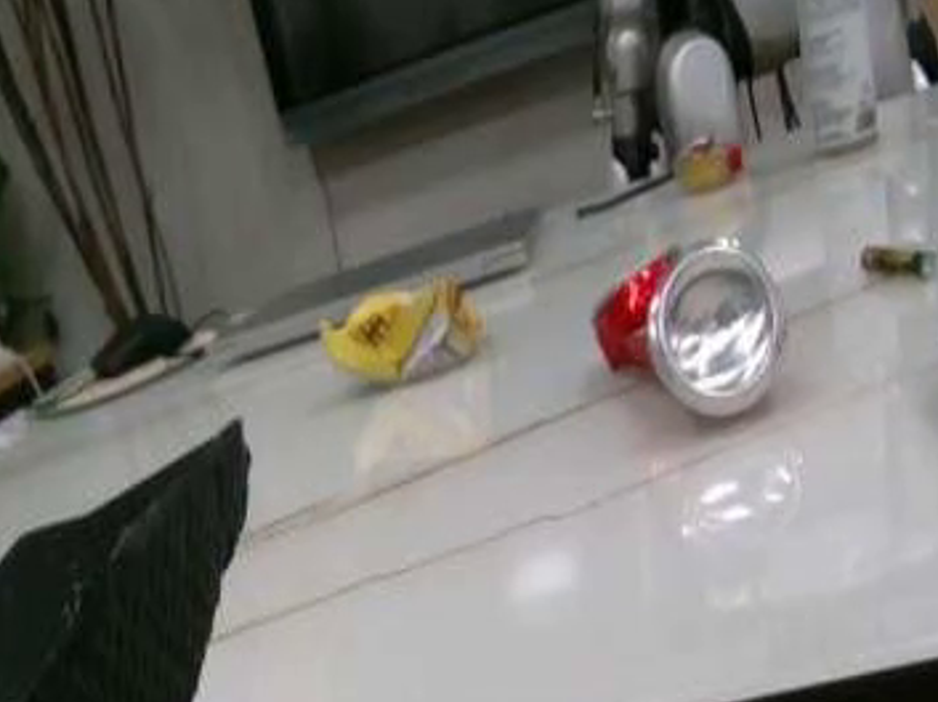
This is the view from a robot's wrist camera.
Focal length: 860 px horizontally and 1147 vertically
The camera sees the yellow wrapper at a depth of 554 millimetres.
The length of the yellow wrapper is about 99 millimetres.
